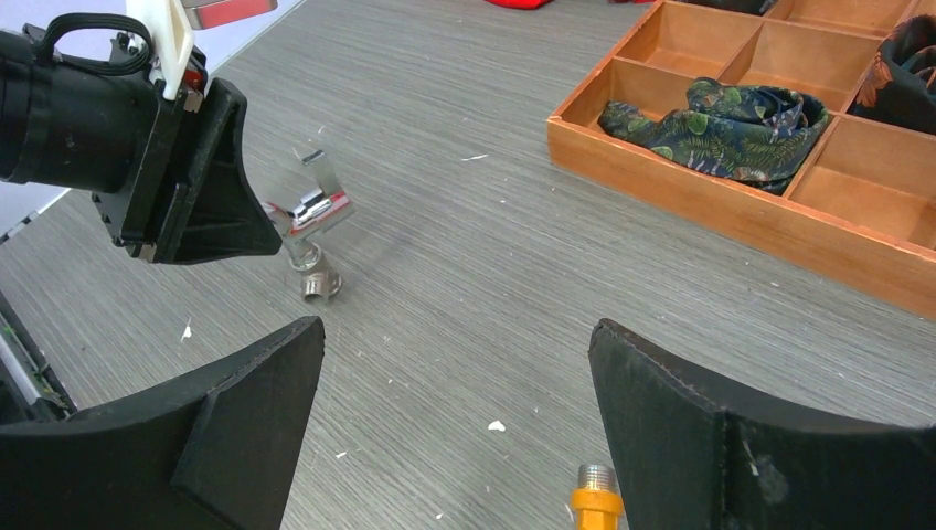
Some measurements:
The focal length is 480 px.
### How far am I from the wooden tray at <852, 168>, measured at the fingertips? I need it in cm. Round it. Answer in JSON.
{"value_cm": 34}

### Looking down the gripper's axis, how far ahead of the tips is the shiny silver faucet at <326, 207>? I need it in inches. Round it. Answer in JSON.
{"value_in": 7}

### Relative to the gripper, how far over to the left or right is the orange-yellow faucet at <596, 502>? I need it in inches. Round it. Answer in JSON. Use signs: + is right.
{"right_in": 3}

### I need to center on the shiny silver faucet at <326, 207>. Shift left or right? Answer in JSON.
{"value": "left"}

